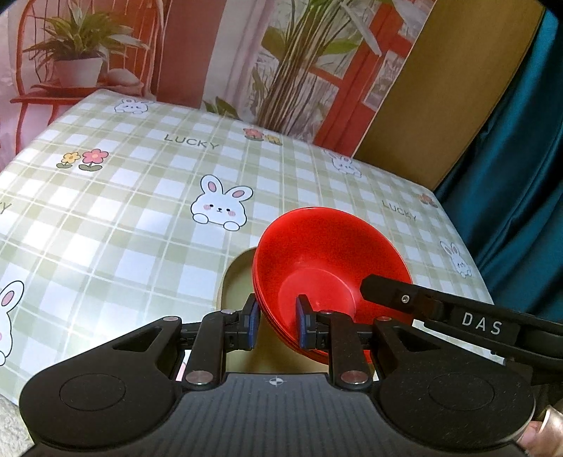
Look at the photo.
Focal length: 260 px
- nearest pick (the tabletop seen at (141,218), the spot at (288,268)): The spot at (288,268)
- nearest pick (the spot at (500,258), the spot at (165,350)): The spot at (165,350)
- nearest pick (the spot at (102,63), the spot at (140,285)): The spot at (140,285)
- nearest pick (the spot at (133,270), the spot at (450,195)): The spot at (133,270)
